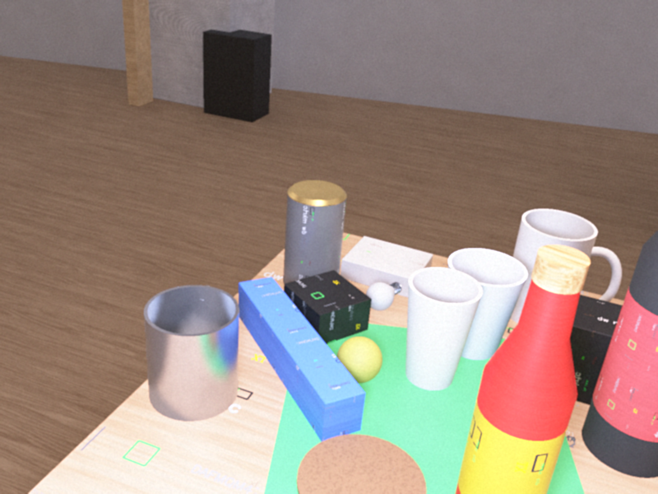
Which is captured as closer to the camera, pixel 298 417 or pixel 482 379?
pixel 482 379

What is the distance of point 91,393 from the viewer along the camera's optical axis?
1.508 m

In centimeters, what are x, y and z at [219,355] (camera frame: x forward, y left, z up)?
(55.1, 9.1, -9.0)

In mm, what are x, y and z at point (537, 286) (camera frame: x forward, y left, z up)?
(391, -123, -24)

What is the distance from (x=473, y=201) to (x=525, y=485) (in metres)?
2.335

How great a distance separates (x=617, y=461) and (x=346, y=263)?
1.196 ft

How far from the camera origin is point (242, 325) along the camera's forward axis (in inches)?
27.70

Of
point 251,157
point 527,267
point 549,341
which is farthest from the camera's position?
point 251,157

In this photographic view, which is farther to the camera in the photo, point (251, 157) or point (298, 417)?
point (251, 157)

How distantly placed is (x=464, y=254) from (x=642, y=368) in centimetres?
22.2

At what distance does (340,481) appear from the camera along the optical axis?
0.518 meters

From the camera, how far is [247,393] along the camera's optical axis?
60.8cm

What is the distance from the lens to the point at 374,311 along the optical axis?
2.453 feet

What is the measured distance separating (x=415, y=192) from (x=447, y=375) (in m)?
2.153

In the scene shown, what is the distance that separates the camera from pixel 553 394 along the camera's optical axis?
40.4 cm

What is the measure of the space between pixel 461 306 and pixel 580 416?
162mm

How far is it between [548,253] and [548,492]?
0.242 m

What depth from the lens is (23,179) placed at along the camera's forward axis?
2.541 meters

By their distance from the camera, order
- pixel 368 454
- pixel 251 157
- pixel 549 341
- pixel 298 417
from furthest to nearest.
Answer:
pixel 251 157
pixel 298 417
pixel 368 454
pixel 549 341

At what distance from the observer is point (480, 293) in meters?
0.598

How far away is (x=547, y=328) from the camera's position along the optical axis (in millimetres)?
394

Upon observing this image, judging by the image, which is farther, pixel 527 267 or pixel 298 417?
pixel 527 267

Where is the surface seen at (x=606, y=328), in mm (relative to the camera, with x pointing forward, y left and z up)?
(603, -253, -75)
